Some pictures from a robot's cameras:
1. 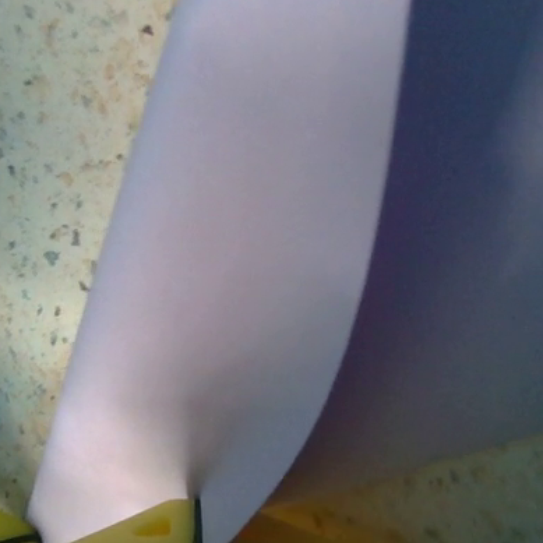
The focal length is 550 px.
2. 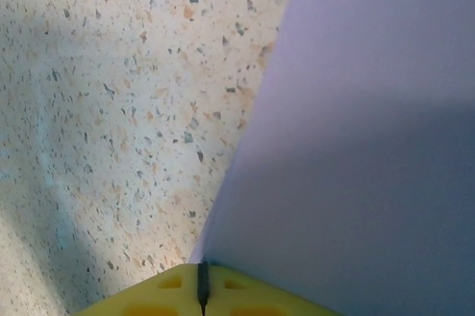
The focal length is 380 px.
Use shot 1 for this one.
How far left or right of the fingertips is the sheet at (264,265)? Right 0.8 centimetres.
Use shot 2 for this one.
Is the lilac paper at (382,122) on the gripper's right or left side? Right.
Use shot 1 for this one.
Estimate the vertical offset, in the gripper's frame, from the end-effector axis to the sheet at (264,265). Up 4.7 centimetres.
